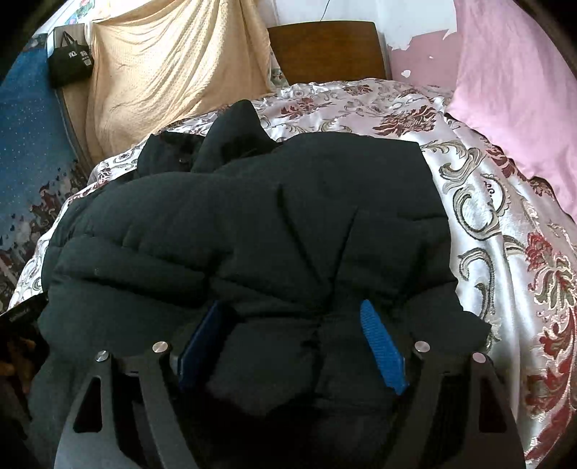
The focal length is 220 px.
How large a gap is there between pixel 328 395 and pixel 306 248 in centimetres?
6.9

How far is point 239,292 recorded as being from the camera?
0.105 m

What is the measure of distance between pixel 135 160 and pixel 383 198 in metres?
0.657

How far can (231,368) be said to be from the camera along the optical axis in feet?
0.249

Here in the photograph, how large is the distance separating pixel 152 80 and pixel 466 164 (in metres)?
1.356

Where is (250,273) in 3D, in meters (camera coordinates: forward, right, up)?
(0.105, -0.018, -0.014)

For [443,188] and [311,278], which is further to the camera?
[443,188]

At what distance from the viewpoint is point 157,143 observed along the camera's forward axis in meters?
0.284

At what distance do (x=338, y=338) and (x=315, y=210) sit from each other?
66 mm

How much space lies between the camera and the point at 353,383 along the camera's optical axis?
6.8cm

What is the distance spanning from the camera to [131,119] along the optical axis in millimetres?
785

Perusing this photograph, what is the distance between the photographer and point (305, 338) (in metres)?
0.094

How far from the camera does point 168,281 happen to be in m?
0.099

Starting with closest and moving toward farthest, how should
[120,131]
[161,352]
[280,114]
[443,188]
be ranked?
[161,352]
[443,188]
[280,114]
[120,131]

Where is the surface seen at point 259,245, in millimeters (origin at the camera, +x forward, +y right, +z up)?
(108, -14, -1)

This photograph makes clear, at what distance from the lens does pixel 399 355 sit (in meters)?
0.061

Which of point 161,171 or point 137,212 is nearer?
point 137,212
